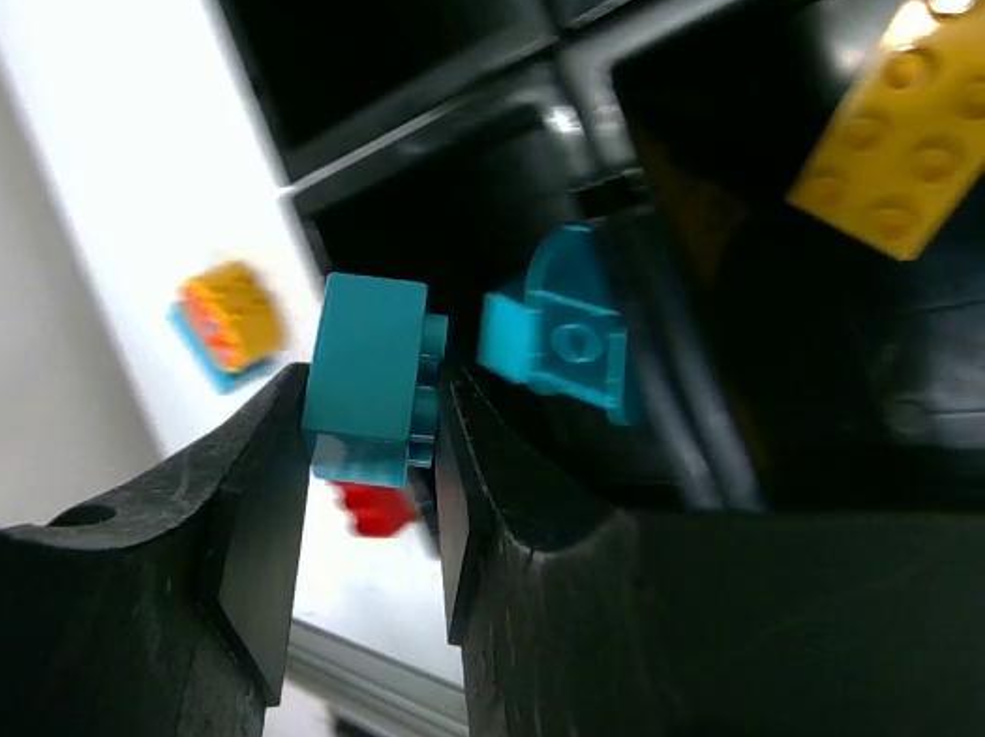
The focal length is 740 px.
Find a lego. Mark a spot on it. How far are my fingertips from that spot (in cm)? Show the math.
Where the fingertips would meet: pixel (372, 380), depth: about 14.9 cm
Lego: pixel (370, 413), depth: about 13.0 cm
Forward = object depth - fingertip depth = 13.0 - 14.9 = -1.9 cm
Right of the fingertips: about 0.0 cm
Down from the fingertips: about 0.3 cm
Straight-line distance = sqrt(forward^2 + right^2 + down^2) = sqrt((-1.9)^2 + 0.0^2 + 0.3^2) = 1.9 cm
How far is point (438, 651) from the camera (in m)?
0.44
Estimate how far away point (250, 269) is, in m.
0.44
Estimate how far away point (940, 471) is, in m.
0.20
